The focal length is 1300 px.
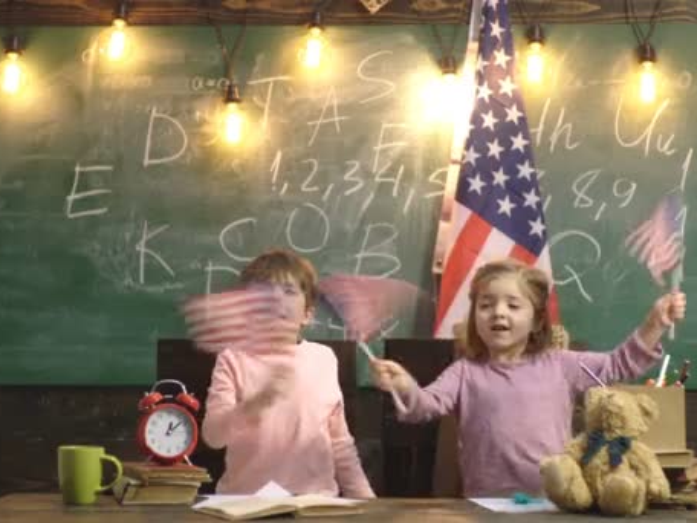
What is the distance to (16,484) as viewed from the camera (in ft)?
14.8

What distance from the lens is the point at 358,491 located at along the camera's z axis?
334 centimetres

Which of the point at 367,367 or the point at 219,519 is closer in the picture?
the point at 219,519

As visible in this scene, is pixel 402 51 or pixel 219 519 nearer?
pixel 219 519

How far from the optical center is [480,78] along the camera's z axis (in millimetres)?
4345

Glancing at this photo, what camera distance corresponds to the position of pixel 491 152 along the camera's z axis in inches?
170

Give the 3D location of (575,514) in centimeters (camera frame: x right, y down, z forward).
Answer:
(42, 47, 240)

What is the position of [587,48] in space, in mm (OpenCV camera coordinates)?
(819, -730, 4445)

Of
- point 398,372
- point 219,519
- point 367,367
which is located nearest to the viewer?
point 219,519

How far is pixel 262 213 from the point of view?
14.7ft

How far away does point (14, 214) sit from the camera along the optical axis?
179 inches

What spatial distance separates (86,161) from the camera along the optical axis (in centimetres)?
453

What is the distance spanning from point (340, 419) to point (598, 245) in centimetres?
141

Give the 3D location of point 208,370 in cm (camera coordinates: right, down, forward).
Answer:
(-37, 29, 350)

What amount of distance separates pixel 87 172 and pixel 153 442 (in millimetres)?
2122

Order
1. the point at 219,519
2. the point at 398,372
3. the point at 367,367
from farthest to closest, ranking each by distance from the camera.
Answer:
the point at 367,367 > the point at 398,372 > the point at 219,519

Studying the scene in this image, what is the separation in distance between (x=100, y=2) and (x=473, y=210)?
1493 millimetres

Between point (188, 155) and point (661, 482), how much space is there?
2.53 m

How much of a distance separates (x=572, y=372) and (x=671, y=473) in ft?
2.40

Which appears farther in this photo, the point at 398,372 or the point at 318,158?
the point at 318,158

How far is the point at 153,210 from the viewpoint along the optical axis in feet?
14.8

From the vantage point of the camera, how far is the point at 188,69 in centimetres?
453

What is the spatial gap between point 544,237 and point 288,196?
0.89 metres
